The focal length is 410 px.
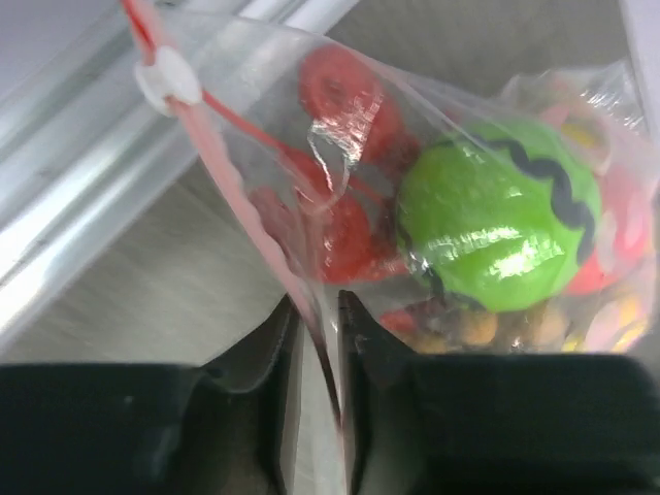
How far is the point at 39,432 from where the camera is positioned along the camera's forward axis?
0.031 metres

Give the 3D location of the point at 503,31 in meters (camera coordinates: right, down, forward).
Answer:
(0.118, -0.149, 0.274)

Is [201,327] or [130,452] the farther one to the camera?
[201,327]

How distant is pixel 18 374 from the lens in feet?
0.111

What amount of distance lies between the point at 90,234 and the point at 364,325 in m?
0.160

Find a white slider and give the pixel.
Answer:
[166,77]

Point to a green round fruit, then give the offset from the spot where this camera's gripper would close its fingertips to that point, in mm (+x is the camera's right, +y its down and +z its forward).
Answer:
(495, 217), offset (74, -32, 25)

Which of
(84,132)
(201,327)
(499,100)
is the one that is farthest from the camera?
(499,100)

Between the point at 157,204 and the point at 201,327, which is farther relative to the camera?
the point at 201,327

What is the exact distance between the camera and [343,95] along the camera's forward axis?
0.720ft

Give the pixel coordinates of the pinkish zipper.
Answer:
[222,175]

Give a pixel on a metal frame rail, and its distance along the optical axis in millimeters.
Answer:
(94, 206), 200 millimeters

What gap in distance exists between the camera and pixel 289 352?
0.302ft

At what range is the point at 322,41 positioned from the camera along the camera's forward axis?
0.221m

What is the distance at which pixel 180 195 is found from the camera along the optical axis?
21.1 cm

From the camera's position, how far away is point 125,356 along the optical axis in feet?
0.716

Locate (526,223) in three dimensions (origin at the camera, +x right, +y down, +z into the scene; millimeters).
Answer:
(84, -11, 173)

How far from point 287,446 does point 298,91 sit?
18.3 centimetres

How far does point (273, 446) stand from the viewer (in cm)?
6.2

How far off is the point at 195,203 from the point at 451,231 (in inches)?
5.16

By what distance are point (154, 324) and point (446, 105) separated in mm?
219
